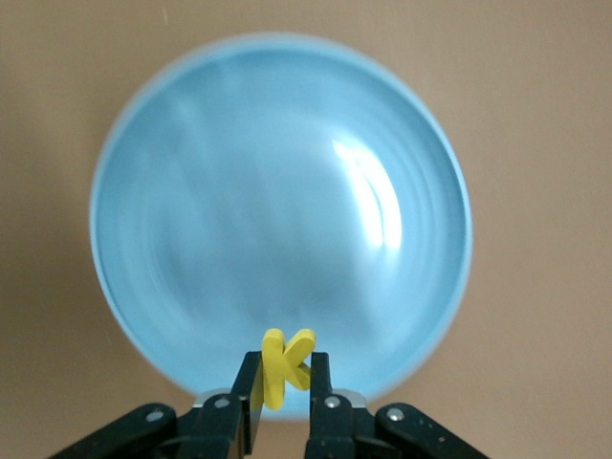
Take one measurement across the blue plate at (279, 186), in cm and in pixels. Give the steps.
Actual size ≈ 19.4 cm
Edge pixels: (91, 211), (469, 219)
Size in pixels = √((469 - 91)² + (219 - 211)²) = 378 px
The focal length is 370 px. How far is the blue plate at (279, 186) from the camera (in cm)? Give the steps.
Distance from the camera = focal length · actual size / size in pixels = 370 · 19.4 / 378 = 19.0 cm
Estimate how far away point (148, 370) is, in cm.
23.8
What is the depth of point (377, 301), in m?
0.214
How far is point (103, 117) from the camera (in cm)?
21.1
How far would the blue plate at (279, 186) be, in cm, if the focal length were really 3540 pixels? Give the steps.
Distance from the camera = focal length · actual size / size in pixels = 3540 · 19.4 / 378 = 181.7 cm
